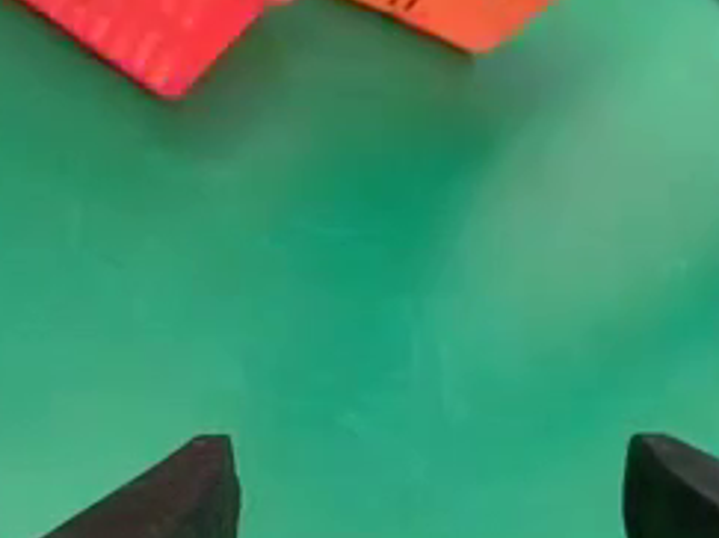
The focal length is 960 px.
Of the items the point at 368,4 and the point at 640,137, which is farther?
the point at 640,137

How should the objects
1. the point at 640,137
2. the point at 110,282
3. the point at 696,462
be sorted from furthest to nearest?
the point at 640,137
the point at 110,282
the point at 696,462

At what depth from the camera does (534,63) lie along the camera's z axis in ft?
1.496

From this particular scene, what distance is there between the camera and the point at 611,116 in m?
0.469

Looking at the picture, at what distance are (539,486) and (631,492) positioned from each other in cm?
17.3

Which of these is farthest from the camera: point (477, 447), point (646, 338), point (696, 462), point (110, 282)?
point (646, 338)

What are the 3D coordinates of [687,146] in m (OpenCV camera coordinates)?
(0.170, -0.063, 0.502)

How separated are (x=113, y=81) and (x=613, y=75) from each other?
1.010 feet

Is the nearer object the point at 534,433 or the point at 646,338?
the point at 534,433

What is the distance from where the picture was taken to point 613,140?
45.3 centimetres

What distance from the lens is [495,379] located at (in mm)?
291

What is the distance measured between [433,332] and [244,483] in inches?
3.64

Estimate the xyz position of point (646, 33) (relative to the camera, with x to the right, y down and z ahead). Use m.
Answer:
(0.169, -0.138, 0.574)

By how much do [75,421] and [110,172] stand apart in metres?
0.078

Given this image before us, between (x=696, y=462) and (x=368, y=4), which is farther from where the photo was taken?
(x=368, y=4)

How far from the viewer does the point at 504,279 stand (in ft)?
1.072

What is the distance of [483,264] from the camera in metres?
0.326

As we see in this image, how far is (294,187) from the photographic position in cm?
29.3

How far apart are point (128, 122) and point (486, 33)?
181 mm

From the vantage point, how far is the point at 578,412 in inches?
11.99

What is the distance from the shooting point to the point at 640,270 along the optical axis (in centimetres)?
38.9

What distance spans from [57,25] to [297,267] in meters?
0.099

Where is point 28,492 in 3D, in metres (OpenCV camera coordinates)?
(-0.065, 0.044, 0.184)
